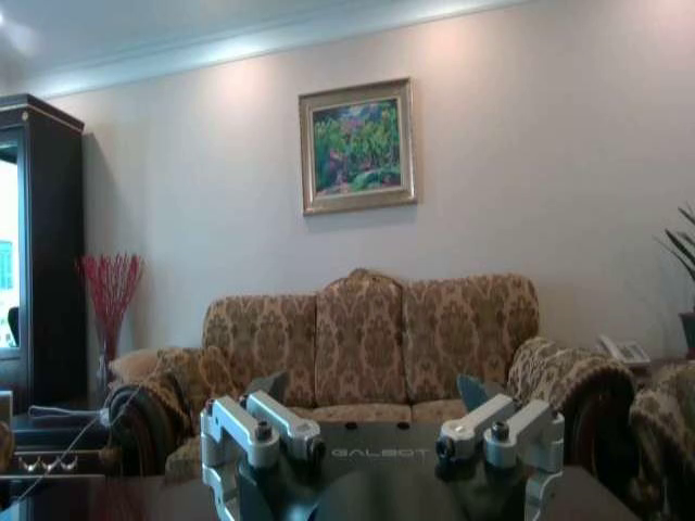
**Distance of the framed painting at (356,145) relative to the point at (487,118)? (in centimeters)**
About 87.4 cm.

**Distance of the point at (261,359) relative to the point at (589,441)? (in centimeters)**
About 164.3 cm.

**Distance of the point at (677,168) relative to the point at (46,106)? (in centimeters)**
About 421.8 cm.

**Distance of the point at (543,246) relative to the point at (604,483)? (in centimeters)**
About 118.9 cm.

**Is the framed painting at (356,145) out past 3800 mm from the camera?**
No.

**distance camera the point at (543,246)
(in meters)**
Roughly 2.238 m.

